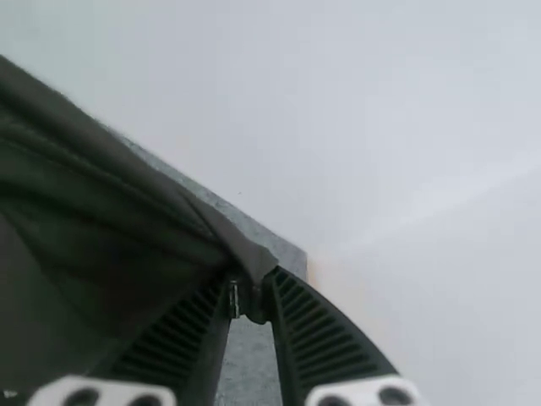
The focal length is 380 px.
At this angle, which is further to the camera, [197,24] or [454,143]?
[454,143]

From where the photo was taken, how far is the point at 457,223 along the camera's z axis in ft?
1.622

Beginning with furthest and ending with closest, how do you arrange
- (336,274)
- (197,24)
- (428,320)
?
(336,274), (428,320), (197,24)

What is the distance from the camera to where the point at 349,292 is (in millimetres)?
567

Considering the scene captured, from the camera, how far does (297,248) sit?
615mm

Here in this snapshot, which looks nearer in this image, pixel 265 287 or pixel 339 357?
pixel 339 357

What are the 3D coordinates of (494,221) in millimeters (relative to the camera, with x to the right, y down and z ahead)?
(263, 22, 466)

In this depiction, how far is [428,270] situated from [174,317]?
18.43 inches

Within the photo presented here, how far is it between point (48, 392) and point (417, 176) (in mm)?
465

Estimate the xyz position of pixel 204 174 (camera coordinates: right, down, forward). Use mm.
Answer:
(-94, -36, 483)

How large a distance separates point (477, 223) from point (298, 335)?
45.3 cm

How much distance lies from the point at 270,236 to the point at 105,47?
326mm

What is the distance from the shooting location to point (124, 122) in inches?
16.44

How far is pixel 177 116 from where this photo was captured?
0.411 m

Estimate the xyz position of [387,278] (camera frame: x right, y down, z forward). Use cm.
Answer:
(15.3, 10.6, 53.7)

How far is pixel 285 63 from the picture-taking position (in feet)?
1.171

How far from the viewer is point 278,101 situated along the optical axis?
1.284ft

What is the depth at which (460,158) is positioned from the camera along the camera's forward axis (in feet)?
1.478

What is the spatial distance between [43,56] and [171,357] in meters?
0.377

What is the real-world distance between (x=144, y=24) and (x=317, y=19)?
5.87 inches

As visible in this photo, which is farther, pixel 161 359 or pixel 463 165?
pixel 463 165

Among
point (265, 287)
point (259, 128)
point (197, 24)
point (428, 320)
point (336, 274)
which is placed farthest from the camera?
point (336, 274)

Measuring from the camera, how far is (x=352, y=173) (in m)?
0.476
